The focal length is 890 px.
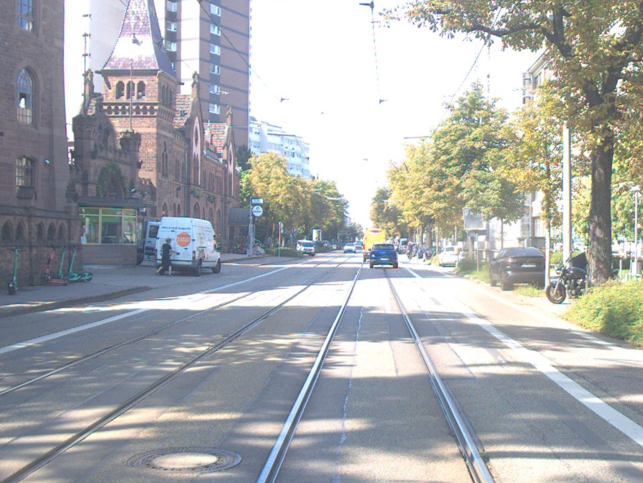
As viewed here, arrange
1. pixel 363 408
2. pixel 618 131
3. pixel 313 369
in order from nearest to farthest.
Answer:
1. pixel 363 408
2. pixel 313 369
3. pixel 618 131

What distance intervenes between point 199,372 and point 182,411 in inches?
92.7

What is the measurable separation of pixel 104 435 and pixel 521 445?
318cm

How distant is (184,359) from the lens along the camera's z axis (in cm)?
1149

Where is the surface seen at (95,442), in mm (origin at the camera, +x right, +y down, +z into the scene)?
(-1651, 1404, 6703)

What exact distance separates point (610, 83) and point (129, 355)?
48.0 feet

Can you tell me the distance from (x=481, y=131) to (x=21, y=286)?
1161 inches

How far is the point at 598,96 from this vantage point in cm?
2165

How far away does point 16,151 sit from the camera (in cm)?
3970

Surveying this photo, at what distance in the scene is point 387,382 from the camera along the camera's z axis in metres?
9.76

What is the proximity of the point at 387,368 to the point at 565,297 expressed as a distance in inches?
571

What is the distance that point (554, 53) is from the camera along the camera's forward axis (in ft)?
77.7

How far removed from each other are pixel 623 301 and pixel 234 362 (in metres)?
9.18

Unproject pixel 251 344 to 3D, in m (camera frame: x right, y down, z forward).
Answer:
(-1.02, 1.44, 13.20)

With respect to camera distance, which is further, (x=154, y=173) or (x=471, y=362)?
(x=154, y=173)

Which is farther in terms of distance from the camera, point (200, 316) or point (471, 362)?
point (200, 316)

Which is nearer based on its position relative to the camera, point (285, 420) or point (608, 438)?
point (608, 438)

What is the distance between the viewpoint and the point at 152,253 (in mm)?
48504

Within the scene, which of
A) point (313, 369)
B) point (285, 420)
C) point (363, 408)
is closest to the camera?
point (285, 420)

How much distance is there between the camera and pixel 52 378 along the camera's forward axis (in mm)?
10025

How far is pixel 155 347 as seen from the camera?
41.8ft

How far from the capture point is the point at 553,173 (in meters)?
29.5

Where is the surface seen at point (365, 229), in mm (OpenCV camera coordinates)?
(3722, -944, 74682)
